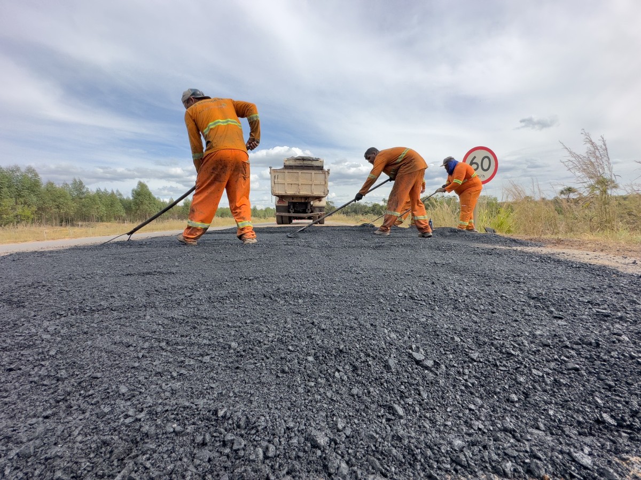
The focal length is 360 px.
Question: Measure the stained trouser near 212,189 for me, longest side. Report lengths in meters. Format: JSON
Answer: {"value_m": 1.036}

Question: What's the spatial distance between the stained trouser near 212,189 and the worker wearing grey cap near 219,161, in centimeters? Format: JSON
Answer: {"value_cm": 31.9}

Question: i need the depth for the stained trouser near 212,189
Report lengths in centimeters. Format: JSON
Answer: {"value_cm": 395.3}

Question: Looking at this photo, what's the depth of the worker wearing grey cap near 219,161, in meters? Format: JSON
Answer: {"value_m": 3.889}

